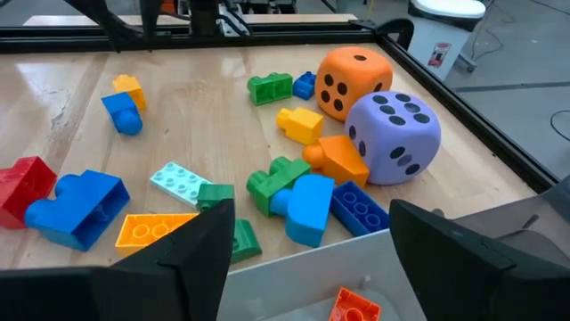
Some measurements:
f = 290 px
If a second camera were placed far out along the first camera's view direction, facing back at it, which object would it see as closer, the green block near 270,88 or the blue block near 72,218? the green block
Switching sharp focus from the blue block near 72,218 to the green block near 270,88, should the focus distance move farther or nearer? farther
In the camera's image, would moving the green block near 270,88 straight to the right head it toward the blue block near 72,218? no
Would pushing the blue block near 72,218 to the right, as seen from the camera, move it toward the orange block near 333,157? yes
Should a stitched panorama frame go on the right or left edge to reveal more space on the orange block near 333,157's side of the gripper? right
